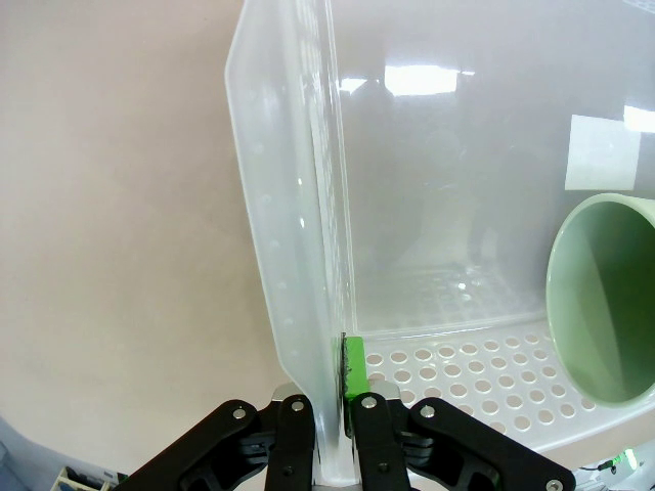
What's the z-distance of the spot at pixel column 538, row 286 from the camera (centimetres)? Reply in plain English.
The estimated depth of the spot at pixel column 538, row 286 from the camera is 18.4 cm.
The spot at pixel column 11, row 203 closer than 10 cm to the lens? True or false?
false
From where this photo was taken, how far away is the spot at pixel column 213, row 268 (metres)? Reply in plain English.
The camera is separated from the spot at pixel column 213, row 268 by 0.181 m.
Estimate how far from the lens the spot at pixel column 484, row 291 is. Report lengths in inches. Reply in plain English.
Along the camera's viewing axis, the spot at pixel column 484, row 291 is 7.1 in out.
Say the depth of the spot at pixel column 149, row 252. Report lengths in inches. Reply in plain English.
The spot at pixel column 149, row 252 lies at roughly 7.0 in from the camera.
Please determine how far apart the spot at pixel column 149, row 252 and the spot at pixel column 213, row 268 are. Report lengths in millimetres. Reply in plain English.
The Euclidean distance from the spot at pixel column 149, row 252 to the spot at pixel column 213, row 268 measures 36 mm.
